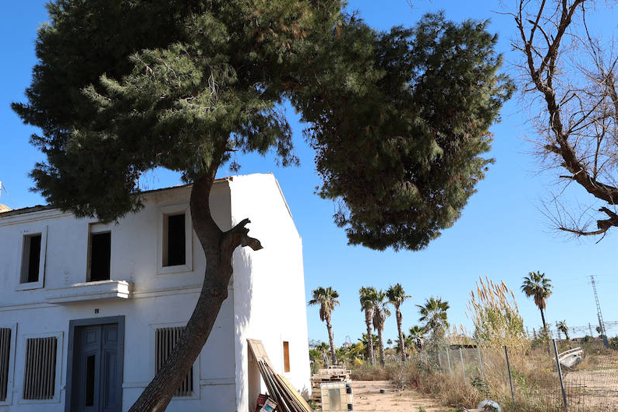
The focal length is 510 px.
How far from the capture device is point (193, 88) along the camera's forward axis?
32.0 ft

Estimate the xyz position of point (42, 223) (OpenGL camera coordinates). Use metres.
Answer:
(-8.49, -0.54, -15.67)

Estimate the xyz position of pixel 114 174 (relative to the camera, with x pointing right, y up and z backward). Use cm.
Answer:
(-395, 62, -1013)

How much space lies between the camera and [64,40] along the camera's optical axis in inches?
438

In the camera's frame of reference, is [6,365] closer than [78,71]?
No

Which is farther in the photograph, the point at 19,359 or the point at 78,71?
the point at 19,359

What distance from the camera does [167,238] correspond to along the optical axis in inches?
574

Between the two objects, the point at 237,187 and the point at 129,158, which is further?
the point at 237,187

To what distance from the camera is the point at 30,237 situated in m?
15.9

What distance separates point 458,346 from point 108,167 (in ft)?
44.1

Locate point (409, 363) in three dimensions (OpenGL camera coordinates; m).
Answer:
(5.38, -8.58, -27.78)

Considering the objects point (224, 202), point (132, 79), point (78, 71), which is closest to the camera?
point (132, 79)

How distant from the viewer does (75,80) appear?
1107 cm

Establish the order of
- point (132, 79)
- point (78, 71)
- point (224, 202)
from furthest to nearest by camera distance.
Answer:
1. point (224, 202)
2. point (78, 71)
3. point (132, 79)

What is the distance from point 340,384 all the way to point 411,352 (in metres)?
31.5

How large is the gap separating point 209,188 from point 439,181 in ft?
17.3

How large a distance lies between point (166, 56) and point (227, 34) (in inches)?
56.0

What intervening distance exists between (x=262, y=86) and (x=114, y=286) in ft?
22.2

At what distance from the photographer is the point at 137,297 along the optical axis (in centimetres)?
1400

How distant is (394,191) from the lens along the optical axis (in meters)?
11.3

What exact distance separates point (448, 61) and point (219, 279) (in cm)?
688

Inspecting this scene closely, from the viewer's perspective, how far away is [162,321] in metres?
13.6

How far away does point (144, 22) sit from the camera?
1081cm
